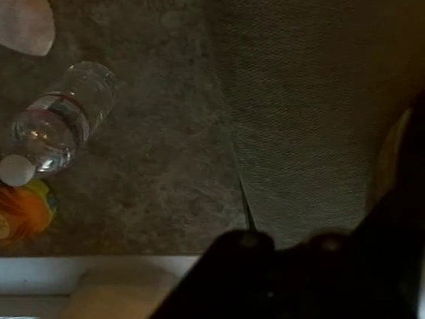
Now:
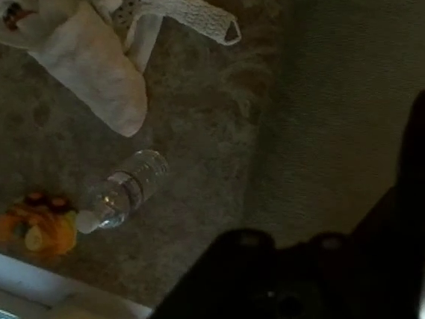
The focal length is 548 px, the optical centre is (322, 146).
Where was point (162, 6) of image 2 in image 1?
out of view
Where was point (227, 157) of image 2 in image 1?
[179, 32]
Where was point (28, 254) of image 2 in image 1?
[5, 245]
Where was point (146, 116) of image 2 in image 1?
[54, 17]
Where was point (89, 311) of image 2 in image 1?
[110, 284]
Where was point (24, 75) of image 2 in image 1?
out of view
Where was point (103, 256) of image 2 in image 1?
[94, 217]
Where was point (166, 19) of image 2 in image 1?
out of view
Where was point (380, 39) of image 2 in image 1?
out of view
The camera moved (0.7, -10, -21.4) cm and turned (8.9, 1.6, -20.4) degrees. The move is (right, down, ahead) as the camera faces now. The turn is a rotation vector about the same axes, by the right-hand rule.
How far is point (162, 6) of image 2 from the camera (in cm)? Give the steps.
In image 1: out of view, so can't triangulate
Depth ≈ 76.2 cm
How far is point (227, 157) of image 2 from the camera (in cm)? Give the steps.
In image 1: (179, 32)
Lens distortion: small
Corrected for the turn = (179, 32) rotated by (-8.9, -1.6, 20.4) degrees = (200, 72)
Parallax in y = 72 - 157 = -85 px
Pixels from centre = 72 - 146 = -74 px
Depth = (focal length · move down - pixels from centre · move ahead) / parallax = (548 · (-10) - (-74) · (-21.4)) / (-85) = (-5480 - 1583.6) / (-85) = -7063.6 / (-85) = 83.1 cm
